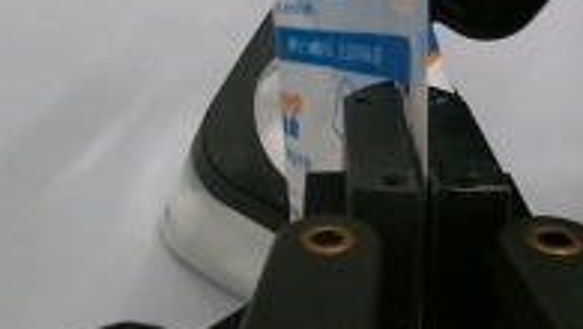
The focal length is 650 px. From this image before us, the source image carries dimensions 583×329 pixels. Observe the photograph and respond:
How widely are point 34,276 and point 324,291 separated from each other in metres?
0.18

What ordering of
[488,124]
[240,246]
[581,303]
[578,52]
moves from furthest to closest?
[578,52] > [488,124] > [240,246] > [581,303]

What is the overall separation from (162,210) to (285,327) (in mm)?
193

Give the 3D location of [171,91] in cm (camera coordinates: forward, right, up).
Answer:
(27.2, -4.9, 3.1)

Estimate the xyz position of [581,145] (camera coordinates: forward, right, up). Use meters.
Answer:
(0.335, 0.154, 0.010)

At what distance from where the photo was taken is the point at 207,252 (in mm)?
223

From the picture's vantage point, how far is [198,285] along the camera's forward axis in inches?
9.55

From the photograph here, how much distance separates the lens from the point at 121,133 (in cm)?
25.7

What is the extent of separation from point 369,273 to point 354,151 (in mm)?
25

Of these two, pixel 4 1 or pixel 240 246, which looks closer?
pixel 240 246

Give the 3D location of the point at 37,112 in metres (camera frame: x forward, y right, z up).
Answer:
(0.250, -0.095, 0.020)

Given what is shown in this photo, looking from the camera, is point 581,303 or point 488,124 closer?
point 581,303

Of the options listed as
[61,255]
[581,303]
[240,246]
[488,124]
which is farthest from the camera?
[488,124]

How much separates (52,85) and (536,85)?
0.24 m

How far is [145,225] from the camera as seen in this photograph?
245mm

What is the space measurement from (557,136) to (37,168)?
0.816 feet

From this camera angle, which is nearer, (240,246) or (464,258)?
(464,258)

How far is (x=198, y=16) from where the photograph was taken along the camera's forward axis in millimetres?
292

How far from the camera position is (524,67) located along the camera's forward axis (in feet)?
1.14

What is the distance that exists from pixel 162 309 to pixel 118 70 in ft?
0.32

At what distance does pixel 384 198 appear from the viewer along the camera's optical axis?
81 millimetres

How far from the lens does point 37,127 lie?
247 mm

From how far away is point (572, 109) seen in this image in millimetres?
344
